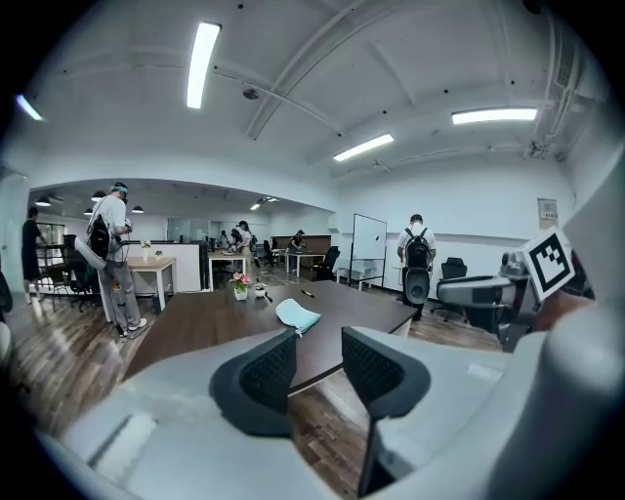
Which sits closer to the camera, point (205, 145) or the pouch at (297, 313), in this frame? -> the pouch at (297, 313)
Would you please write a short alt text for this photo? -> A wide-angle view from a robotic gripper shows a dark table in a bright office where several people are standing or working.
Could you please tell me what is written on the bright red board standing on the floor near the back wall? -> The board is white, not red.
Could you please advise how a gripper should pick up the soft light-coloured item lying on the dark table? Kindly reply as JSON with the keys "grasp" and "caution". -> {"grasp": "Close the fingers gently on a raised edge or fold and lift slowly", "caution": "Avoid pressing hard against the tabletop, as the item looks soft and may shift or fold"}
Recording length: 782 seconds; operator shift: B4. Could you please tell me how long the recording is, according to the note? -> The recording is 782 seconds long.
